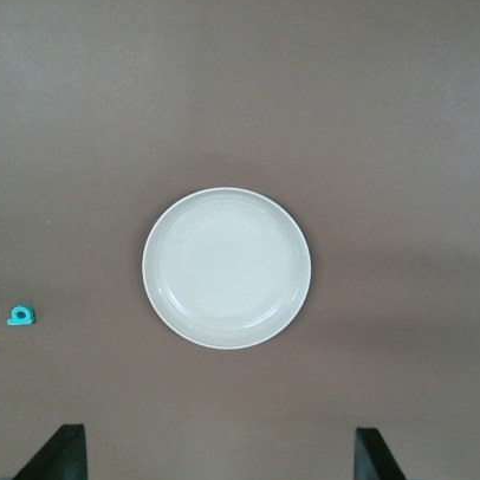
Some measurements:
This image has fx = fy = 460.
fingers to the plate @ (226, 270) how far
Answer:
about 15.8 in
